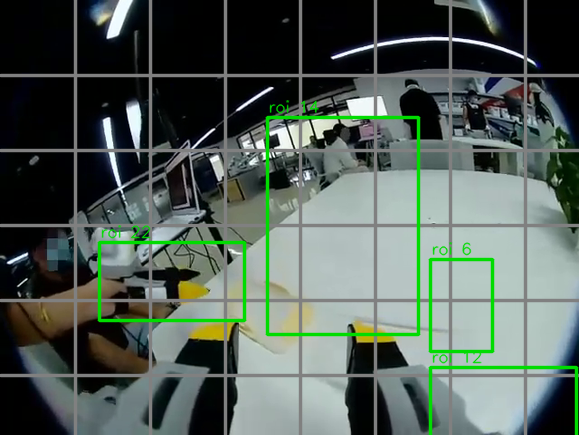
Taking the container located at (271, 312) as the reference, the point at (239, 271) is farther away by sixteen centimetres.
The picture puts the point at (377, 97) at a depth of two hundred thirteen centimetres.
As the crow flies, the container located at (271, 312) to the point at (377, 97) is three hundred eleven centimetres.
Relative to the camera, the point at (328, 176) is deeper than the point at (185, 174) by one hundred fifty-five centimetres.
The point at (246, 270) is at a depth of forty-eight centimetres.
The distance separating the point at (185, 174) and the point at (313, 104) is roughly five hundred twenty-one centimetres.
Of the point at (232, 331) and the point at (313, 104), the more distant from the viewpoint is the point at (313, 104).
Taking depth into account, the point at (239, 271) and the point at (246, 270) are two centimetres apart.
